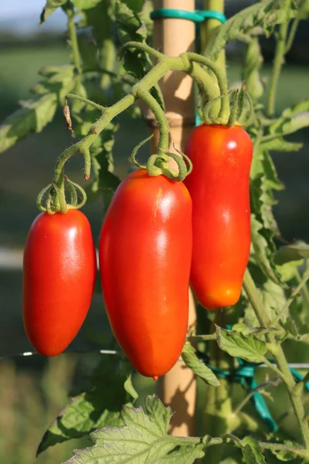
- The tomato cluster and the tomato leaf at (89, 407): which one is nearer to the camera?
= tomato cluster
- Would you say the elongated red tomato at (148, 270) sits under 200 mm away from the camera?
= Nope.
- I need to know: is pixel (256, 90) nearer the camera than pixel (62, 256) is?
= Nope.
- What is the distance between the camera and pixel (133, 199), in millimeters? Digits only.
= 514
